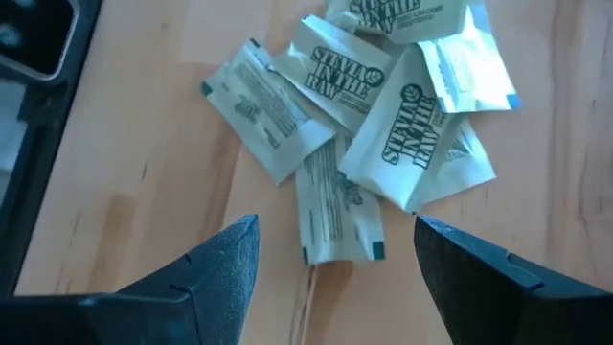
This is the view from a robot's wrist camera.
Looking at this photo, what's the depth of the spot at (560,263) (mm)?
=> 113
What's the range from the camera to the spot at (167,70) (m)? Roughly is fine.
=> 0.15
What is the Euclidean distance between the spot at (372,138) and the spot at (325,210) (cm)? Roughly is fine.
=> 3
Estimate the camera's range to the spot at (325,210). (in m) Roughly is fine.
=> 0.13
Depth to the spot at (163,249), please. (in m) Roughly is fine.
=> 0.14
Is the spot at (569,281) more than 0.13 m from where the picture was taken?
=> no
